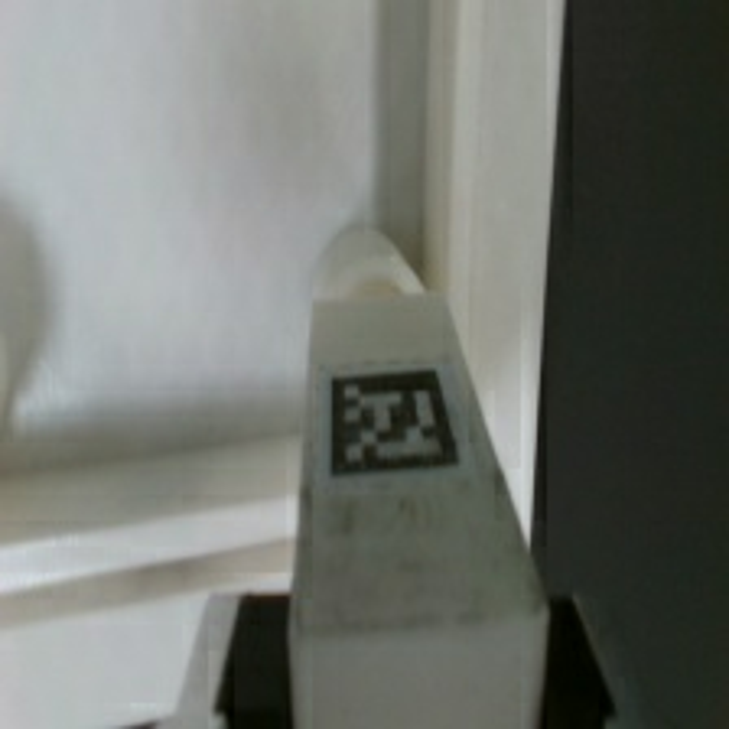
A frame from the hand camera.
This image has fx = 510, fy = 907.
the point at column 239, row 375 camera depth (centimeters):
14.8
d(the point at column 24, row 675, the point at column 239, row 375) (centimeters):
6.5
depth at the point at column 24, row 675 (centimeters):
12.4
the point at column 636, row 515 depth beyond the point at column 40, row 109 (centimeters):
5.8
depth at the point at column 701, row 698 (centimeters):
20.8
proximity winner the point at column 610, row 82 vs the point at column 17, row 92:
point at column 17, row 92
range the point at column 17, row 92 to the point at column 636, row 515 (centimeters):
20.4
